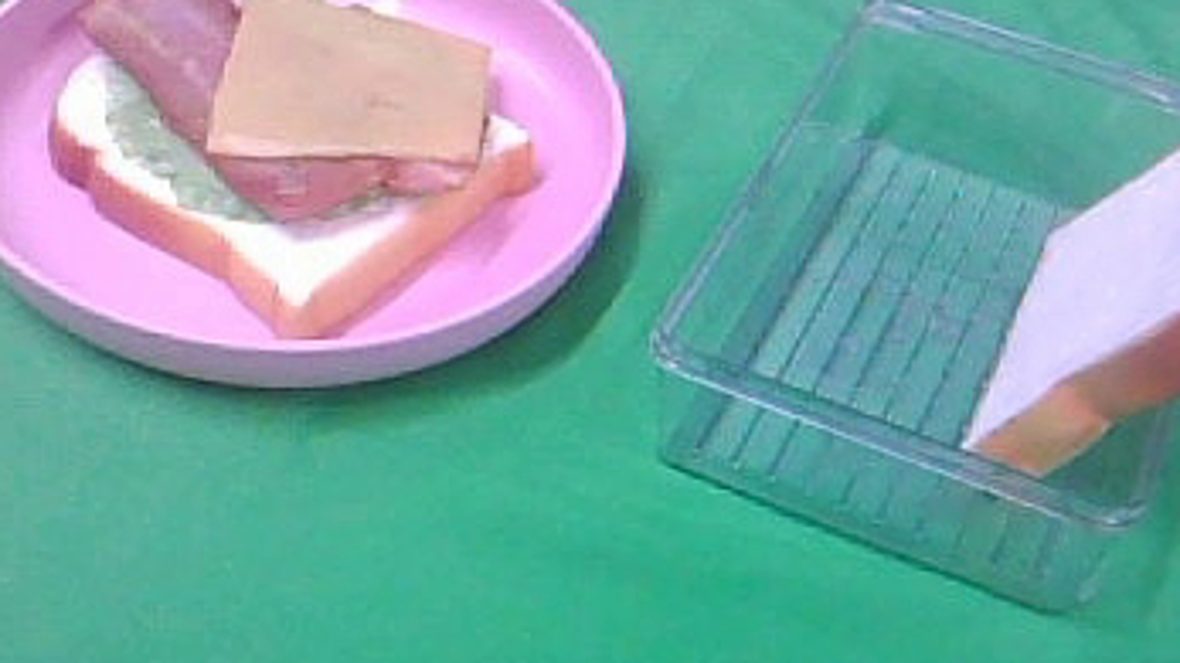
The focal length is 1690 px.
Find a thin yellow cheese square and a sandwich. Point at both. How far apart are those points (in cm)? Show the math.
Thin yellow cheese square: at (324, 83), depth ≈ 52.0 cm
Sandwich: at (300, 144), depth ≈ 49.8 cm
Difference across the image ≈ 2.4 cm
Depth difference = 52.0 - 49.8 = 2.2 cm
Distance = √(difference across the image² + depth difference²) = √(2.4² + 2.2²) = 3.3 cm
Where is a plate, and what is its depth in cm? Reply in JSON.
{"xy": [127, 297], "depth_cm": 49.2}
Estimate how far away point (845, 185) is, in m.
0.56
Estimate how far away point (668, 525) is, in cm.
46.2
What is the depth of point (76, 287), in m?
0.49
